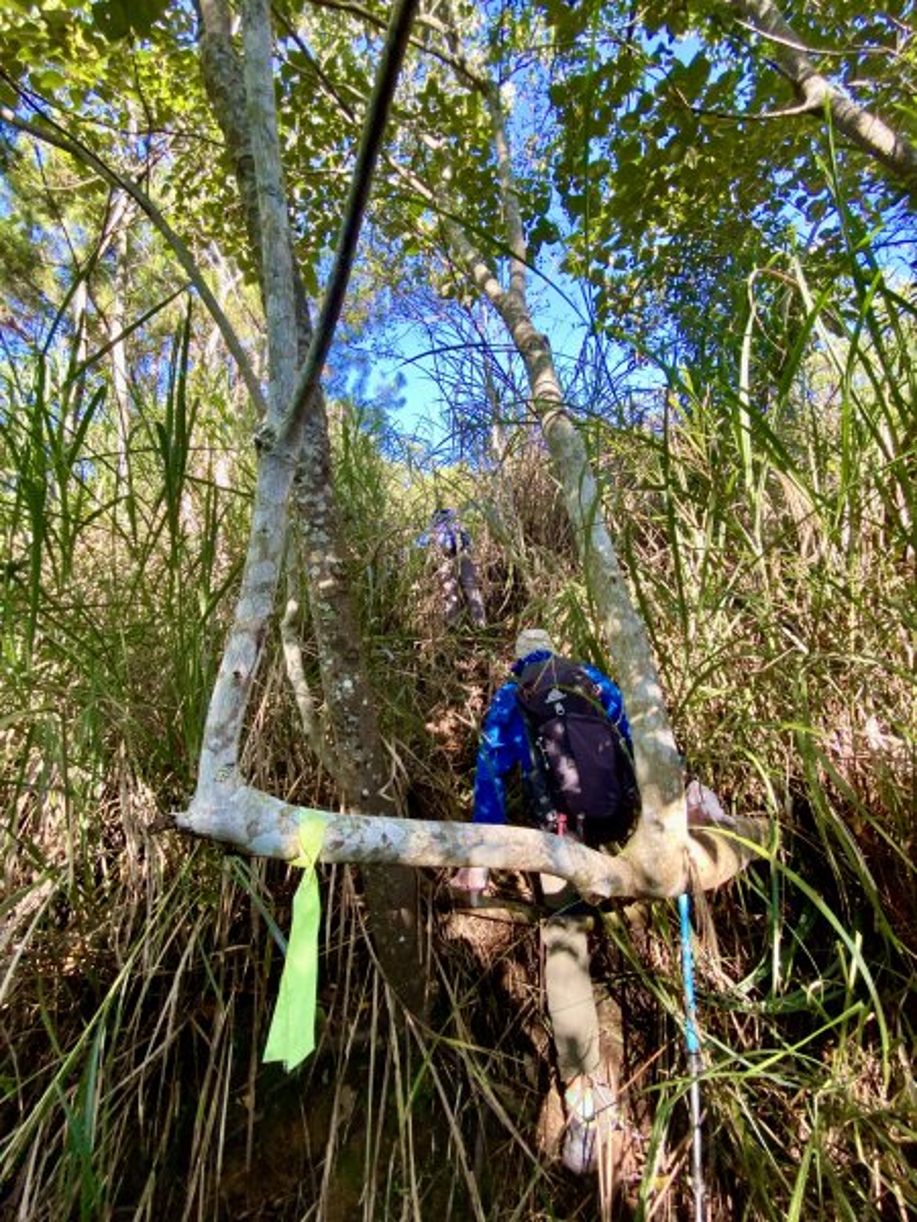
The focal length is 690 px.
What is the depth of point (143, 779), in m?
1.798
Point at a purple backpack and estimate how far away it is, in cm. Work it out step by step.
Position in the image: (577, 750)
Opposite edges: (543, 660), (614, 840)
Span in the image = √((614 - 543)² + (840 - 660)²) = 193 px
Real span ≈ 56.2 cm
Depth = focal length × real span / span in the image = 690 × 56.2 / 193 = 200.9 cm
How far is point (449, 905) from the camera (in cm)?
194.3
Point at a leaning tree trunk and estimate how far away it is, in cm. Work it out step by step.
Position in the image: (596, 544)
Opposite edges: (479, 80), (681, 874)
Span in the image = √((681 - 479)² + (874 - 80)²) = 819 px
Real span ≈ 186.0 cm
Depth = focal length × real span / span in the image = 690 × 186.0 / 819 = 156.7 cm
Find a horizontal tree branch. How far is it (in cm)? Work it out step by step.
Position in the image: (469, 846)
Opposite edges: (176, 817), (763, 854)
Span in the image = √((763 - 176)² + (854 - 817)²) = 588 px
Real span ≈ 86.8 cm
Depth = focal length × real span / span in the image = 690 × 86.8 / 588 = 101.9 cm
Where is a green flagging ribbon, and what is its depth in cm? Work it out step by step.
Position in the image: (300, 960)
Opposite edges: (288, 1072), (316, 811)
Span in the image = √((316 - 288)² + (1072 - 811)²) = 262 px
Real span ≈ 31.5 cm
Depth = focal length × real span / span in the image = 690 × 31.5 / 262 = 83.0 cm
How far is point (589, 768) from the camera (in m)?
1.963
